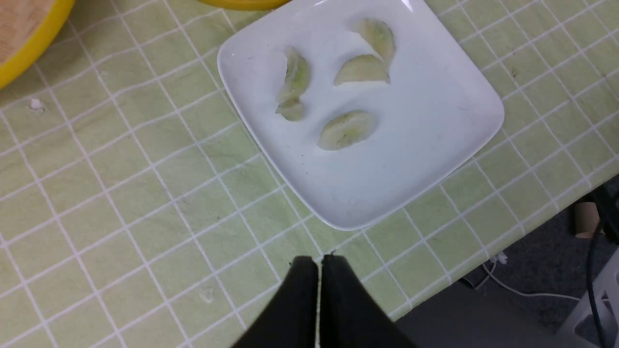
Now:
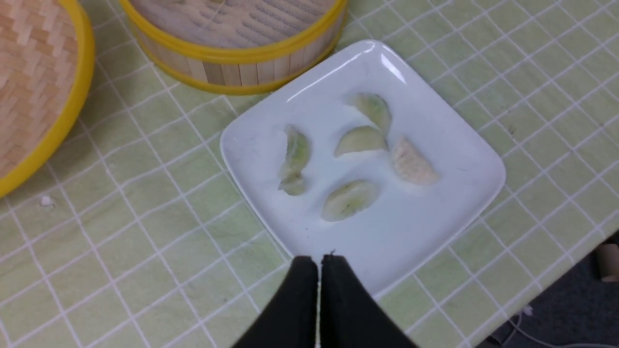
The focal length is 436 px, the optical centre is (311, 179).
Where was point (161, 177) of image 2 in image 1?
[155, 90]
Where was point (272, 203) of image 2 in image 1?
[268, 126]
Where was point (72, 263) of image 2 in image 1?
[64, 169]
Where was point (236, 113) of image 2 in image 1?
[234, 29]
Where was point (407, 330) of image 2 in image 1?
[390, 258]
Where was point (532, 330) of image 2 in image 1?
[504, 277]
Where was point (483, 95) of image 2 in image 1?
[491, 34]
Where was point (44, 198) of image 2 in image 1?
[34, 101]
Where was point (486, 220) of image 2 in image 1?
[479, 161]
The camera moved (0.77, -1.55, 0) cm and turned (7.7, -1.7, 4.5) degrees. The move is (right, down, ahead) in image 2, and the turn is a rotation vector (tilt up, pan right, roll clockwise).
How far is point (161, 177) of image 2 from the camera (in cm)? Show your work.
Same point in image 1: (155, 90)
Lens distortion: small
Without the rotation = (155, 90) rotated by (-7.7, 1.7, -4.5) degrees = (168, 162)
Disparity in y = 162 - 177 = -15 px
Pixels from centre = 162 - 179 = -17 px
Depth = (focal length * move down - pixels from centre * move ahead) / disparity = (436 * (-1.55) - (-17) * 0) / (-15) = (-675.8 - 0) / (-15) = -675.8 / (-15) = 45.1 cm
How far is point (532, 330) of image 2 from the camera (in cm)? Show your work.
Same point in image 1: (504, 277)
Lens distortion: small
Without the rotation = (504, 277) rotated by (-7.7, 1.7, -4.5) degrees = (537, 326)
Disparity in x = 537 - 532 = 5 px, too small to triangulate
Depth by eye ≈ 122.9 cm
